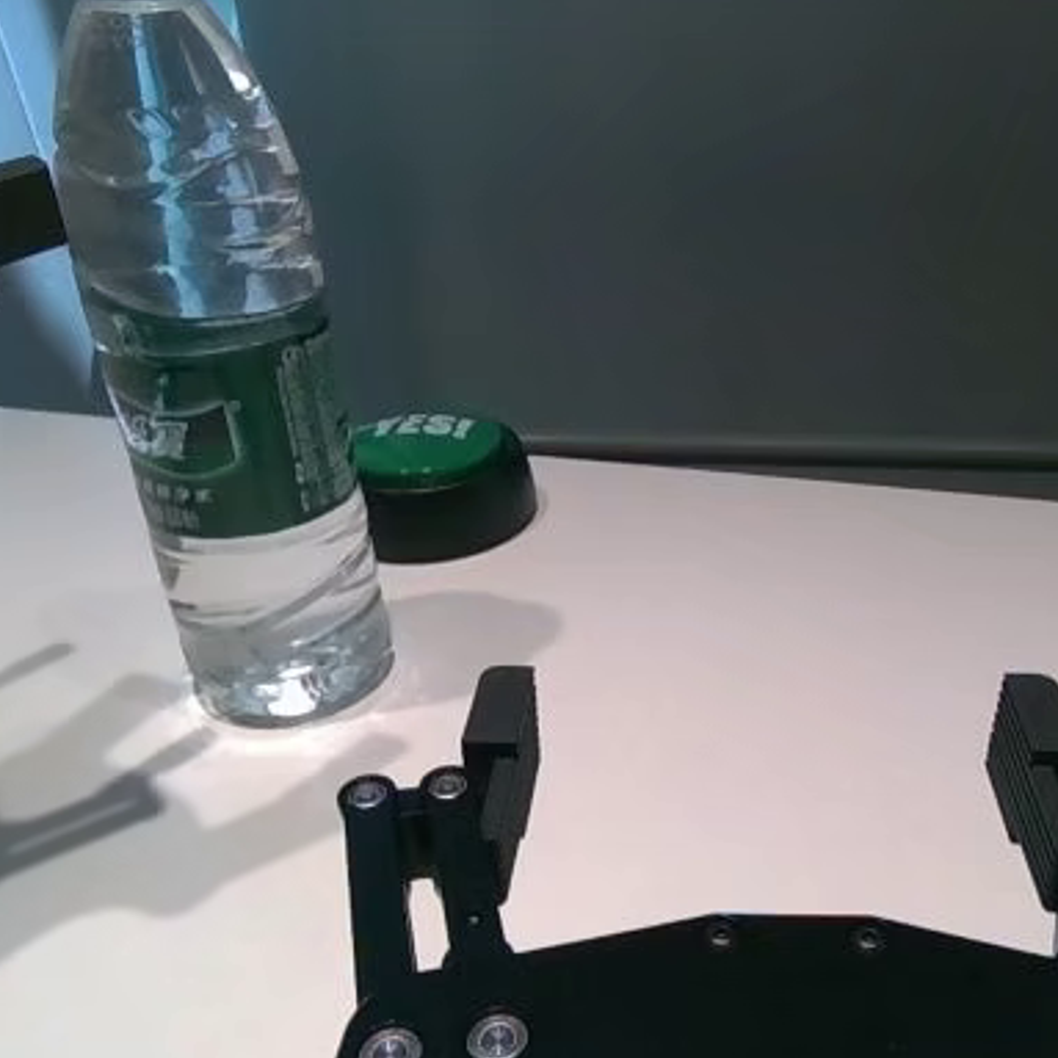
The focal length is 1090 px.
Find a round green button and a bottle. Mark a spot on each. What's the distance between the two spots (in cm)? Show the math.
Round green button: pixel (415, 451), depth ≈ 42.7 cm
Bottle: pixel (175, 167), depth ≈ 25.4 cm
Difference in the image plane ≈ 5.1 cm
Depth difference = 42.7 - 25.4 = 17.3 cm
Total distance = √(difference in the image plane² + depth difference²) = √(5.1² + 17.3²) = 18.0 cm
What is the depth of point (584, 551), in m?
0.43
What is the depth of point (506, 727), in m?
0.16
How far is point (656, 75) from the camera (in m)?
0.89
